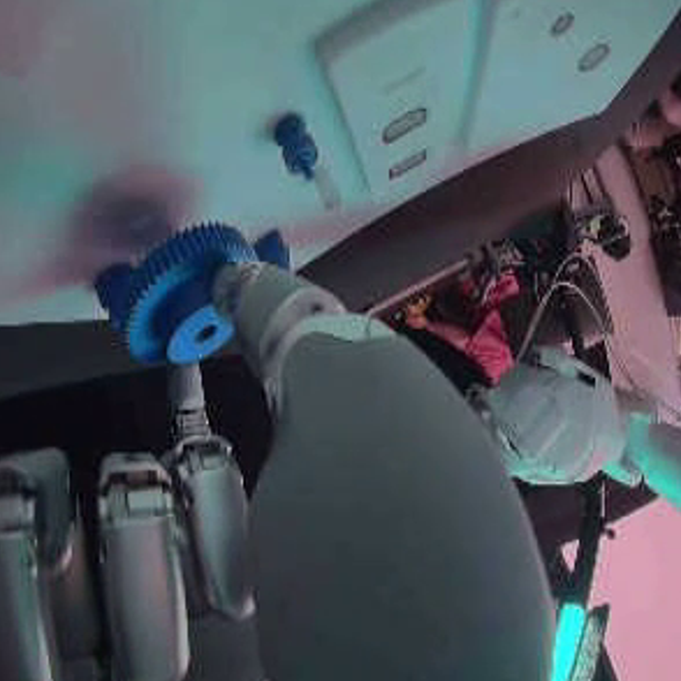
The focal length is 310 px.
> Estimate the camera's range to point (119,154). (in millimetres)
~83 mm
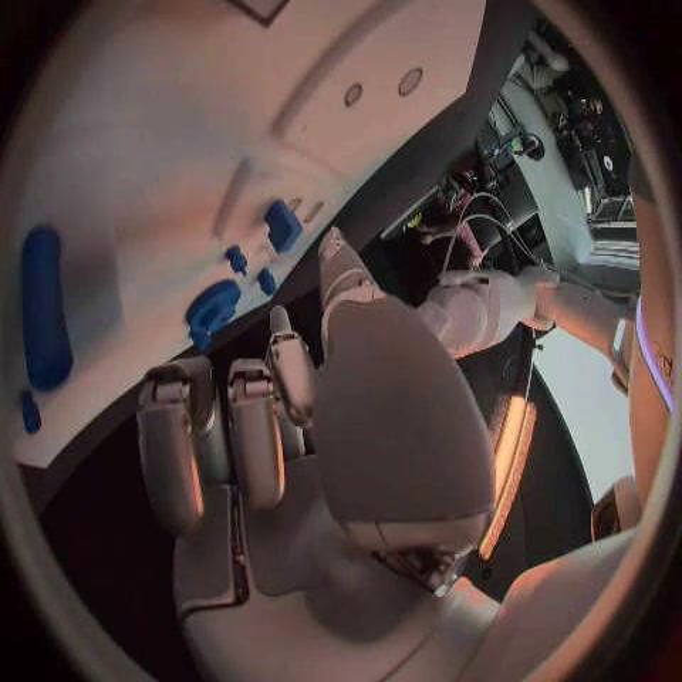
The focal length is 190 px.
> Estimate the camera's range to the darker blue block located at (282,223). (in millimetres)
~117 mm
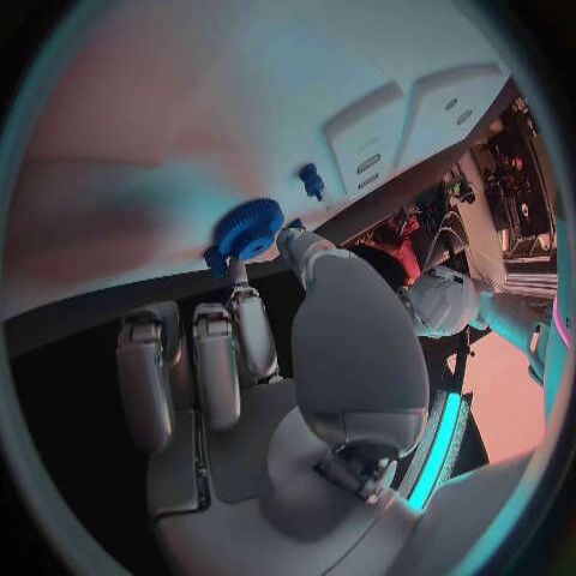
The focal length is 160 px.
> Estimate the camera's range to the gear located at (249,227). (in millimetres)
~122 mm
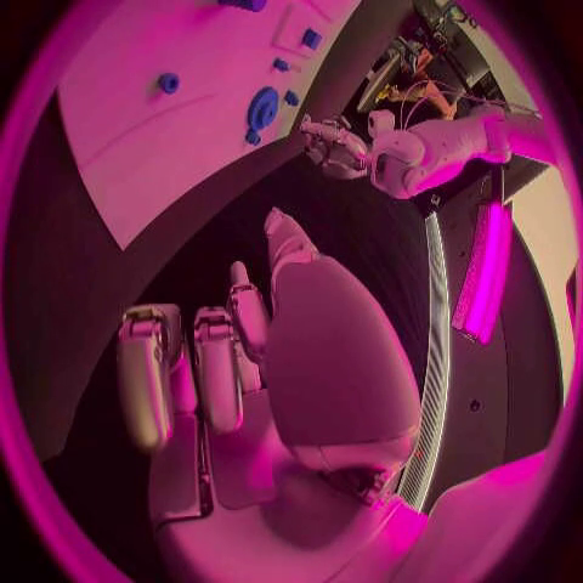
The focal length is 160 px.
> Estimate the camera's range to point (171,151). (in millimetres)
~126 mm
